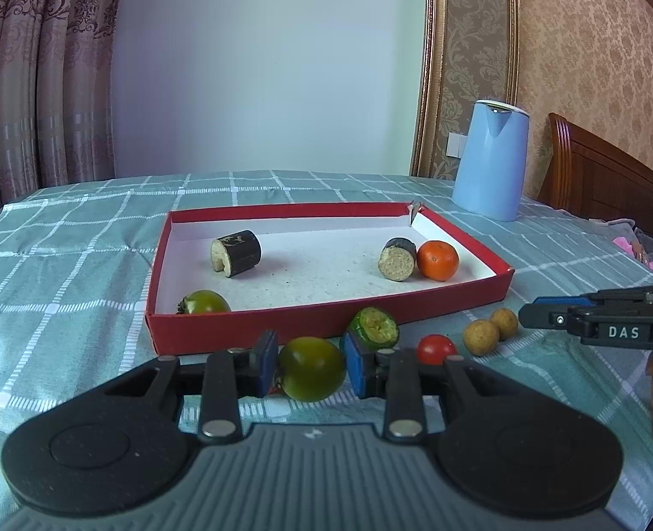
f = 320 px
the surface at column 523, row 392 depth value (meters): 0.069
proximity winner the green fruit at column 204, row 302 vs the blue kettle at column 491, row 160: green fruit
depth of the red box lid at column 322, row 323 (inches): 8.1
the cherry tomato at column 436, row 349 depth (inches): 7.6
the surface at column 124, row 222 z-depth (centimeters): 35.4
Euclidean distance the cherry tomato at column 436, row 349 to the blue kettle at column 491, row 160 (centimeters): 49.1
